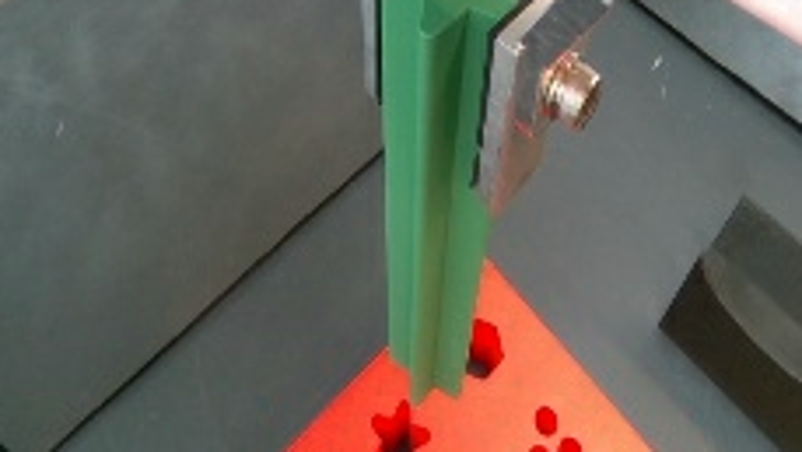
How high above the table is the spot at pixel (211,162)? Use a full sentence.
Measured up from the table, the spot at pixel (211,162) is at 0.060m.
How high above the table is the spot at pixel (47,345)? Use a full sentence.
Measured up from the table, the spot at pixel (47,345) is at 0.047m.
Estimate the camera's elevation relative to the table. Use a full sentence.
The camera is 0.387m above the table.
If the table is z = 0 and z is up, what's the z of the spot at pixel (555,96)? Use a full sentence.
Measured up from the table, the spot at pixel (555,96) is at 0.305m.
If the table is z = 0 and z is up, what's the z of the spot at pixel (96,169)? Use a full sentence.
Measured up from the table, the spot at pixel (96,169) is at 0.090m.
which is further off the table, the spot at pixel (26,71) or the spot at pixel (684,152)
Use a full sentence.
The one that's higher is the spot at pixel (26,71).
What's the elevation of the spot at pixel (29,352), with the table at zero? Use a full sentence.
Measured up from the table, the spot at pixel (29,352) is at 0.049m.
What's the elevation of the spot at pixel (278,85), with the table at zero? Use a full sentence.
The spot at pixel (278,85) is 0.068m above the table.
